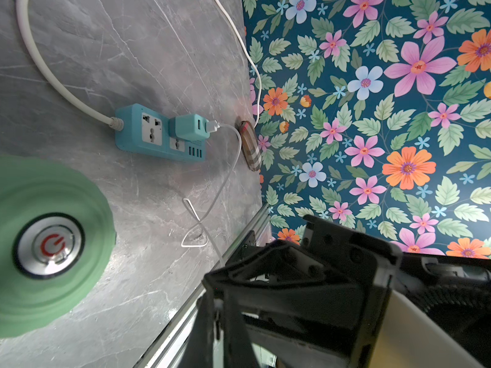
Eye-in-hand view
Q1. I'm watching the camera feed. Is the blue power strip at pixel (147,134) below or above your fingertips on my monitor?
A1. above

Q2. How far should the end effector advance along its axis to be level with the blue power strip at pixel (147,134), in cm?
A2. 19.6

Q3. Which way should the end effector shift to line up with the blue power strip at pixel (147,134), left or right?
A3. left

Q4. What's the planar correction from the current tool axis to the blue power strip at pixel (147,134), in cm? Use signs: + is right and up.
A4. [-9.4, 2.4]

